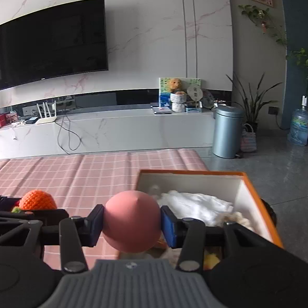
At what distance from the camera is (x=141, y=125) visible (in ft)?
5.321

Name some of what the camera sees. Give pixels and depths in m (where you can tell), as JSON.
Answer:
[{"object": "pink soft ball", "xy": [131, 221], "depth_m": 0.113}, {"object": "grey bin", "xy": [227, 131], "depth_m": 1.486}, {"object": "box", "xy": [247, 196], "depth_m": 0.336}, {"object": "pink checked cloth", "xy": [73, 178], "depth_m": 0.557}, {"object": "white fluffy cloth", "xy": [198, 207], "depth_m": 0.299}, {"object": "water jug", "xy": [299, 127]}]

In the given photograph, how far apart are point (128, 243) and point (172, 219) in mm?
34

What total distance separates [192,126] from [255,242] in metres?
1.648

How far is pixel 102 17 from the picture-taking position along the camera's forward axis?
4.310ft

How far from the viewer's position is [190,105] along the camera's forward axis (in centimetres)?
171.4

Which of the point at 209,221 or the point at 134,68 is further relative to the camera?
the point at 134,68

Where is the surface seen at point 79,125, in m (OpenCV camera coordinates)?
(-0.615, -0.240, 1.560)

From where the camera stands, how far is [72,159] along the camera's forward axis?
66.8 cm

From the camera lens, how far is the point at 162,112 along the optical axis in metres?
1.671

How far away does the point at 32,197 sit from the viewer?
15.8 centimetres

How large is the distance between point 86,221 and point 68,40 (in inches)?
69.35

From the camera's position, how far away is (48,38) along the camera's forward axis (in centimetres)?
132.4

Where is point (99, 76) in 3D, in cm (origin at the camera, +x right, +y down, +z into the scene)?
(-48.0, -70.9, 164.9)

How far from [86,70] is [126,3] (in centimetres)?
74.0

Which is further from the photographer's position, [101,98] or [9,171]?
[101,98]

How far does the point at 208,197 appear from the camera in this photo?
1.111 feet

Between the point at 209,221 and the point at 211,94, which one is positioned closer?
the point at 209,221
